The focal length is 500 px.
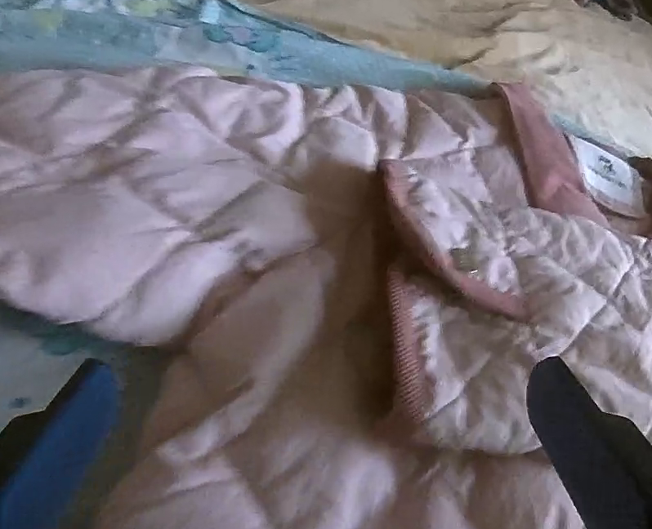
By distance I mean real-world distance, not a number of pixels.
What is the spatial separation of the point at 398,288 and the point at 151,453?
0.118 meters

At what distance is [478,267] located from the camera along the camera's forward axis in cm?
22.7

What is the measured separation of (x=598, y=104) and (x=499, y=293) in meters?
0.498

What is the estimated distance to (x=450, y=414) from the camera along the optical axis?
17.7cm

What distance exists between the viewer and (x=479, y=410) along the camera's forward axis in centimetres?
18.1

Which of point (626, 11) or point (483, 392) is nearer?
point (483, 392)

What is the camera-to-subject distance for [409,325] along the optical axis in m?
0.199

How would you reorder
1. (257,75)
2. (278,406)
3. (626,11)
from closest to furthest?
(278,406)
(257,75)
(626,11)

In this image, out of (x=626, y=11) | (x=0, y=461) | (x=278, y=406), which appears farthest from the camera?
(x=626, y=11)

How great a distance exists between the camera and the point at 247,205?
22.3 cm

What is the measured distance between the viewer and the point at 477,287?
217 millimetres

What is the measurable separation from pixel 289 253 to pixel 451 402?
94mm

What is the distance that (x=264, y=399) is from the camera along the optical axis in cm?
17.8

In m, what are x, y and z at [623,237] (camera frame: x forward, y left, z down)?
(0.290, -0.197, -0.015)

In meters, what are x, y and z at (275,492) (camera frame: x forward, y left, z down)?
(0.158, 0.017, 0.078)

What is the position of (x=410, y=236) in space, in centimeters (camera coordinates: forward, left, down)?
(21.4, -3.6, -1.2)

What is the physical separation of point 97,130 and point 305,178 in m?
0.109

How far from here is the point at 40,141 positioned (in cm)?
20.4

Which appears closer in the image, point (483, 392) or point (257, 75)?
point (483, 392)

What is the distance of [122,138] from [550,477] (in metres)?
0.250

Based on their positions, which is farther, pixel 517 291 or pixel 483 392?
pixel 517 291

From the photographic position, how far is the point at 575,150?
371 millimetres

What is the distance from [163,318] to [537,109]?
314 millimetres
